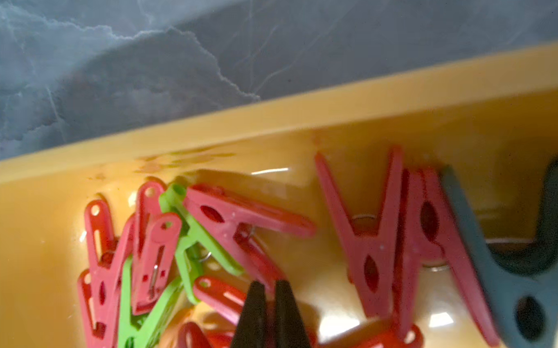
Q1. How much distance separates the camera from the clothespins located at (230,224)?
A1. About 11.6cm.

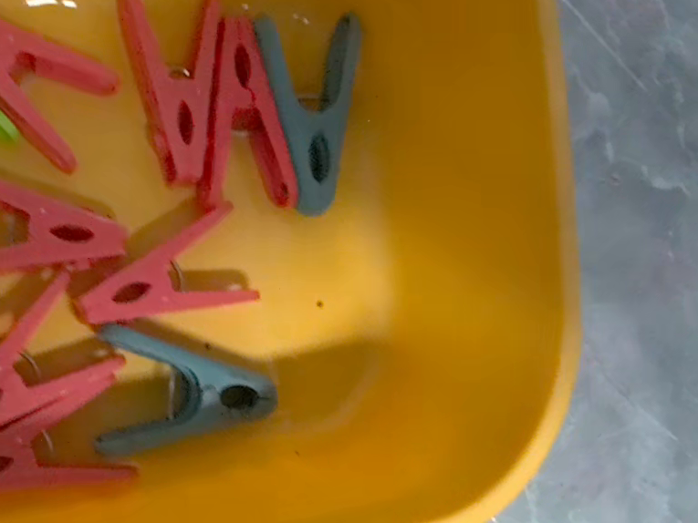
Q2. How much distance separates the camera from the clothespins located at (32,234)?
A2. About 15.6cm.

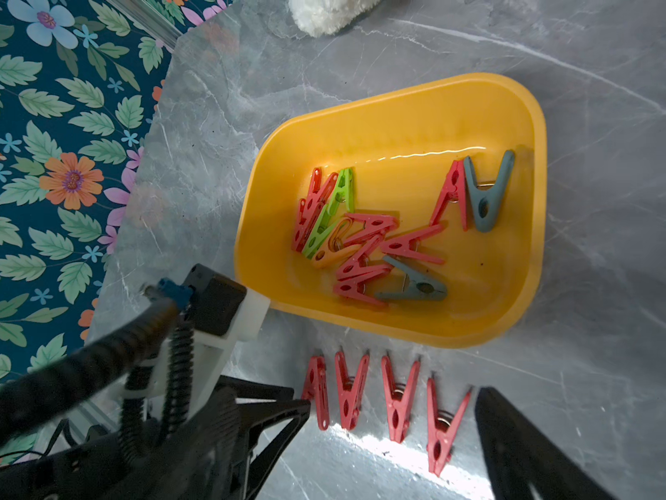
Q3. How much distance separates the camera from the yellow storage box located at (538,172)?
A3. About 14.4cm.

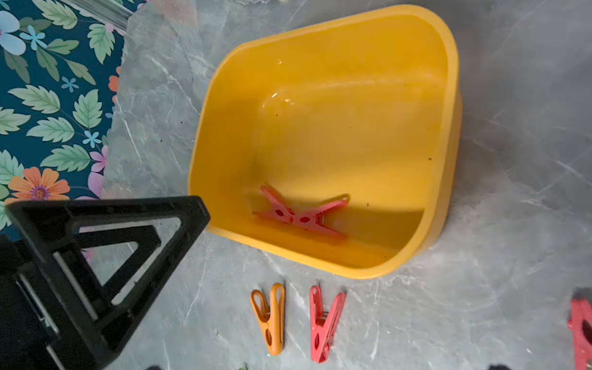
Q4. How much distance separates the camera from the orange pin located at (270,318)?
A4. About 29.1cm.

